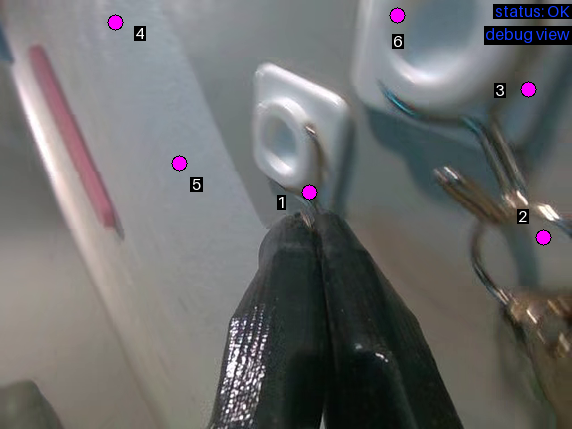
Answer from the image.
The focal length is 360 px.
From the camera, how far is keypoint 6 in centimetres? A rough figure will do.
Keypoint 6 sits about 7 centimetres away.
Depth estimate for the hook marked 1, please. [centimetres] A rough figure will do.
12 centimetres.
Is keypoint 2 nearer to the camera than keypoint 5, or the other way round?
I'd say keypoint 2.
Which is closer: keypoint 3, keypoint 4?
The nearer one is keypoint 3.
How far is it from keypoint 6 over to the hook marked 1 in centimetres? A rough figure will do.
Looks like 6 centimetres.
